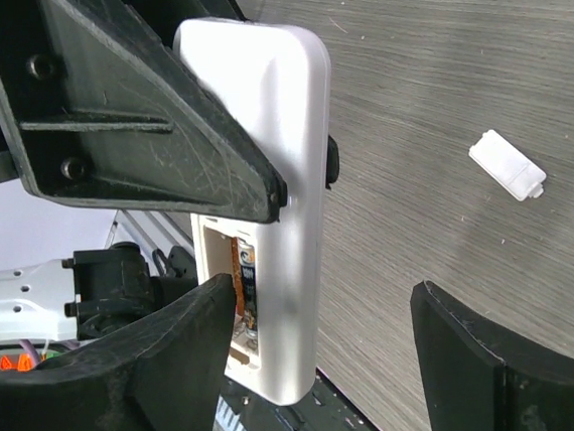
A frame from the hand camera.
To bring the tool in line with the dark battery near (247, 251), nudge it left.
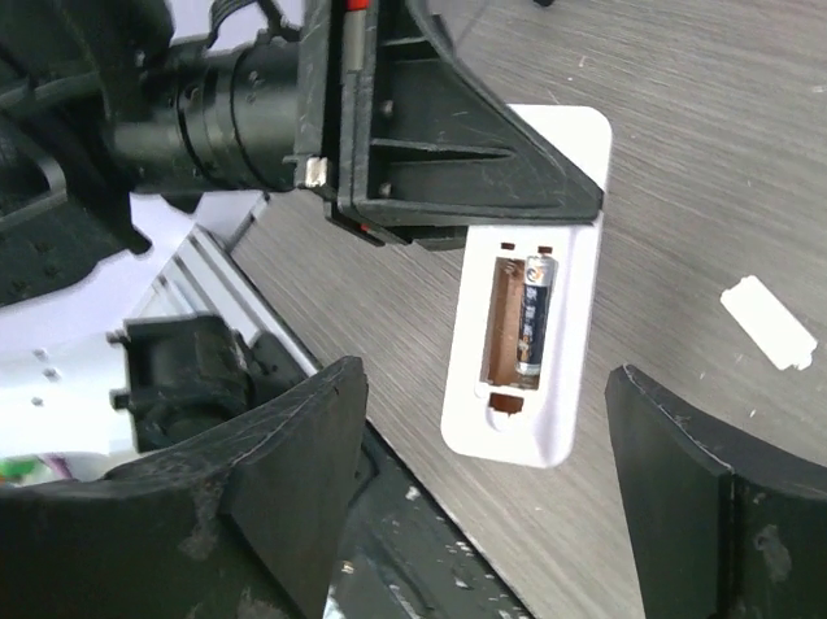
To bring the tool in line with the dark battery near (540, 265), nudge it right.
